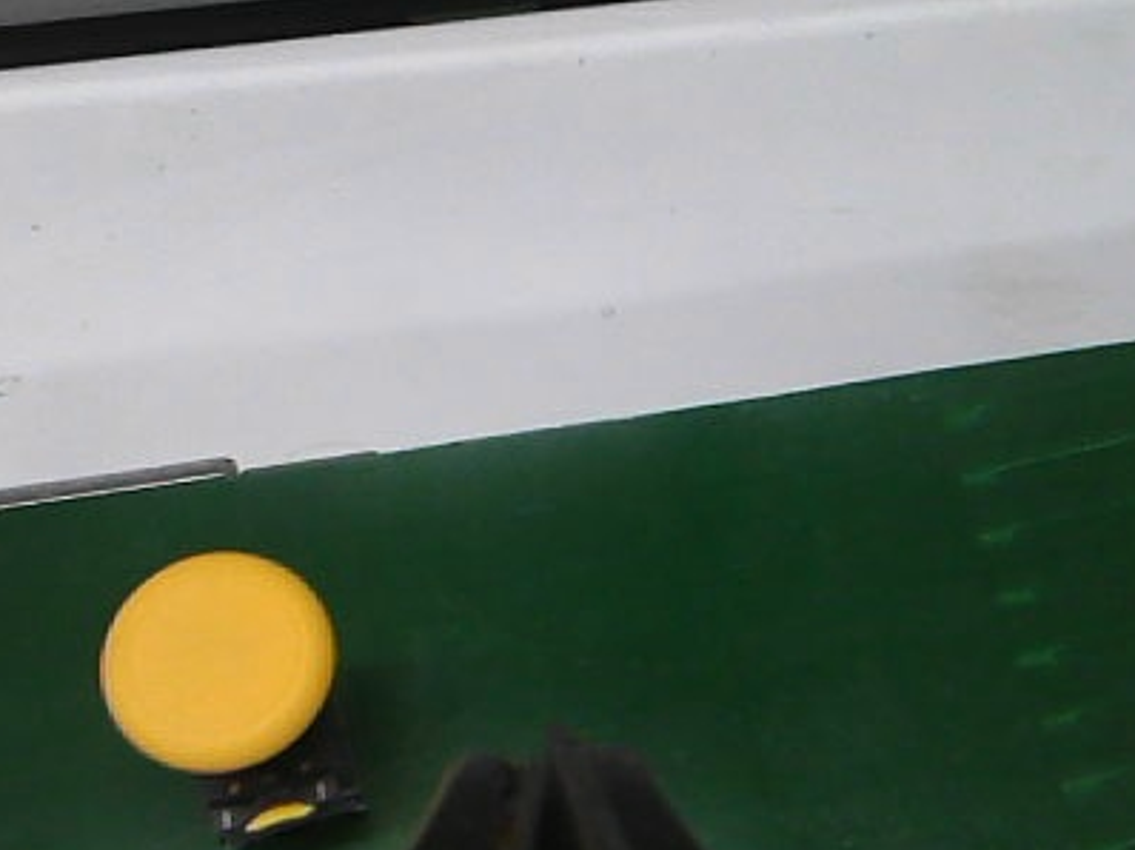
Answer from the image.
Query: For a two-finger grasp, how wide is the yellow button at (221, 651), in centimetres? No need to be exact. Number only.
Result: 4
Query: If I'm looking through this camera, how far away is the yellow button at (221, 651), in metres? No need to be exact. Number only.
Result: 0.27
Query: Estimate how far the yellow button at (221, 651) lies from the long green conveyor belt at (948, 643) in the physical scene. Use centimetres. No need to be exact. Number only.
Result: 16
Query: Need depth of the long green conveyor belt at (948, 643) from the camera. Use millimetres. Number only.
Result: 315
